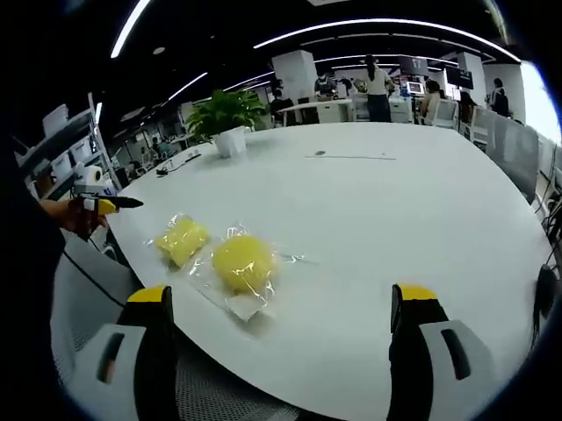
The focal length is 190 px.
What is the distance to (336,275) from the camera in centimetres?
21.1

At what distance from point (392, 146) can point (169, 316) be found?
0.699 meters

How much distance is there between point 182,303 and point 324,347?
203 millimetres

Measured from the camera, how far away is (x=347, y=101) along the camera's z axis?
2.720 metres

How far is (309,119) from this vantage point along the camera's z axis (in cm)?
379.0

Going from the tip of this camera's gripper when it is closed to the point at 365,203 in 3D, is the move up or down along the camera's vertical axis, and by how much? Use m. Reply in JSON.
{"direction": "up", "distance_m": 0.063}

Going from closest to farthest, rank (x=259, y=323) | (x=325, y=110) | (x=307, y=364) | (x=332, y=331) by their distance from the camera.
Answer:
1. (x=307, y=364)
2. (x=332, y=331)
3. (x=259, y=323)
4. (x=325, y=110)

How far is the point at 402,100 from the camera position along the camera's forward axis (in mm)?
2134

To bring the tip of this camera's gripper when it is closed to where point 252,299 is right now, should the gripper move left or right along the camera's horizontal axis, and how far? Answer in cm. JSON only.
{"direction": "left", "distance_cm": 4.7}

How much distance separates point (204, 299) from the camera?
0.218 metres

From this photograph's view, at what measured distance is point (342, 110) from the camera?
2784 mm

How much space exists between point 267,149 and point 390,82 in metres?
2.423

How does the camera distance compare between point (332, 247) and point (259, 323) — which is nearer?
point (259, 323)

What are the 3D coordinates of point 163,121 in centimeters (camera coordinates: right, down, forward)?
(-400.1, -289.9, 481.2)

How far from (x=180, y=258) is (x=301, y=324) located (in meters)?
0.231

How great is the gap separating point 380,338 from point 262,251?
17.2cm

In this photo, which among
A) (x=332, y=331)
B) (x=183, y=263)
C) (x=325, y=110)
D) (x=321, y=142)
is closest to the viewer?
(x=332, y=331)

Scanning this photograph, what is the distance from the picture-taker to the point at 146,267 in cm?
29.4

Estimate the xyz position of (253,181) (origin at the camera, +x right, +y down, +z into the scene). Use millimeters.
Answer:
(-83, -75, 518)

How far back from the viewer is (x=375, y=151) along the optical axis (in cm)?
52.0

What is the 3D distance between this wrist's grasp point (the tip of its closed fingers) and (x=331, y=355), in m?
0.094

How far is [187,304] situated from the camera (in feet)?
0.696

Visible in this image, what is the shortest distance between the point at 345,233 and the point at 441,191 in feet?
0.815

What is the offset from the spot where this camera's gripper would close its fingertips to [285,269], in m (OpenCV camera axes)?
(-0.007, 0.029, 0.112)

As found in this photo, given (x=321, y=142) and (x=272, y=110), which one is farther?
(x=272, y=110)

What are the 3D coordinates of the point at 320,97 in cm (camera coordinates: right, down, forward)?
(80.8, -236.2, 343.4)

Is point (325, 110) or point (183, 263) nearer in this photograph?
point (183, 263)
